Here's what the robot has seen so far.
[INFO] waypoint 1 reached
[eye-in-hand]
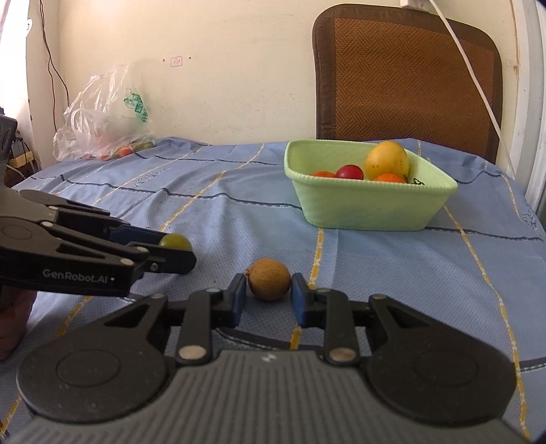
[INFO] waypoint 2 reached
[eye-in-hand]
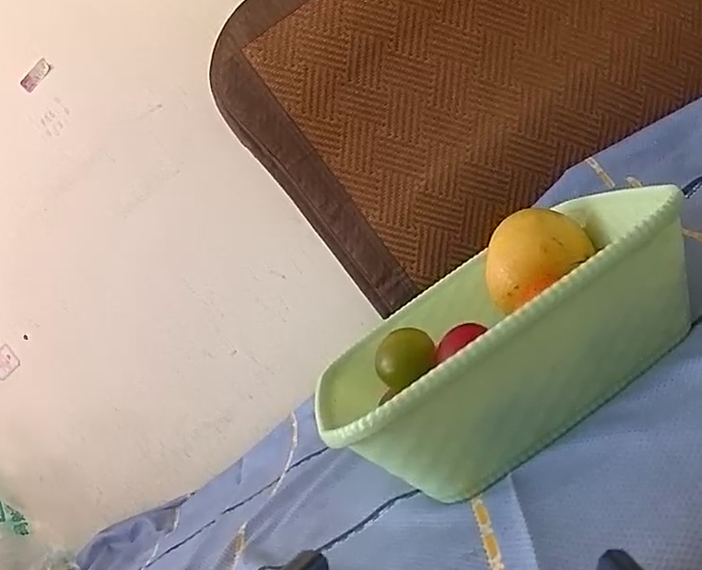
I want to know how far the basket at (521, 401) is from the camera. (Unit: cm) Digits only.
23.6
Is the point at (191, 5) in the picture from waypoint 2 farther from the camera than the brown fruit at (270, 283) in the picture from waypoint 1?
Yes
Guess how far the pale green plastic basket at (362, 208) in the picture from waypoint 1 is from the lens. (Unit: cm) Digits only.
20.5
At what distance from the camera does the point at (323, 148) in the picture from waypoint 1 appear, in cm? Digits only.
33.7
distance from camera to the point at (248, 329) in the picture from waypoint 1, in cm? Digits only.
13.9
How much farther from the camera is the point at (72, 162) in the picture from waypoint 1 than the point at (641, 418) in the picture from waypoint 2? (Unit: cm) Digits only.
31.2
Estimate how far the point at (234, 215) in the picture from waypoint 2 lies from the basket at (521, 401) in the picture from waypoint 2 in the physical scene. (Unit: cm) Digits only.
35.4
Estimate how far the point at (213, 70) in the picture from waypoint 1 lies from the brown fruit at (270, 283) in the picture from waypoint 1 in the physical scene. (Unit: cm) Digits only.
49.5
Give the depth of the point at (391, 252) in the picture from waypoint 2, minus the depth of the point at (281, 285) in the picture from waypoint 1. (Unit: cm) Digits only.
37.5
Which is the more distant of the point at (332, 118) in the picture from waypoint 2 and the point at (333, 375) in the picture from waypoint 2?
point at (332, 118) in the picture from waypoint 2
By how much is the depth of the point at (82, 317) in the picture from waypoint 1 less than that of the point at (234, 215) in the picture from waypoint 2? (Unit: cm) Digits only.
40.7
